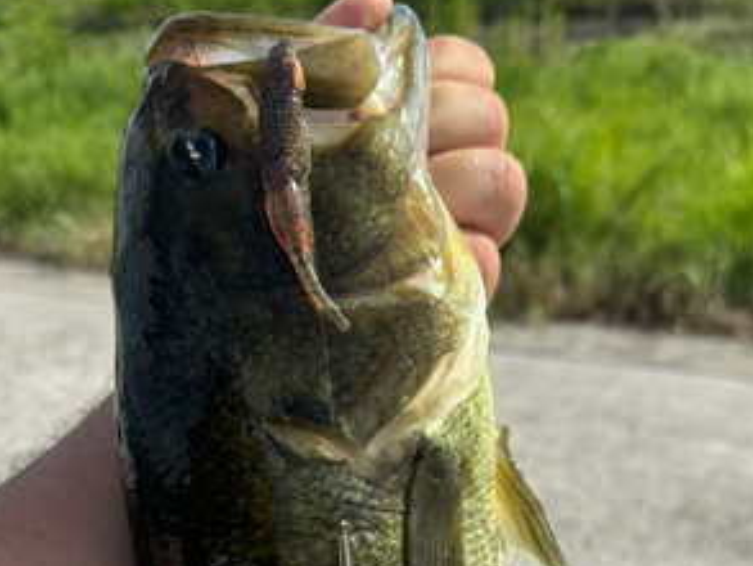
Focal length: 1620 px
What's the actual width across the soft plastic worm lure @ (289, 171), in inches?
0.5 inches.
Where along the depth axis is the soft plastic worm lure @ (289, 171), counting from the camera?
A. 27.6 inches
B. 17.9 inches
B. 17.9 inches
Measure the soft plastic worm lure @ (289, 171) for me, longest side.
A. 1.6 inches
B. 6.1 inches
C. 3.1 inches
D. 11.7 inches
C. 3.1 inches
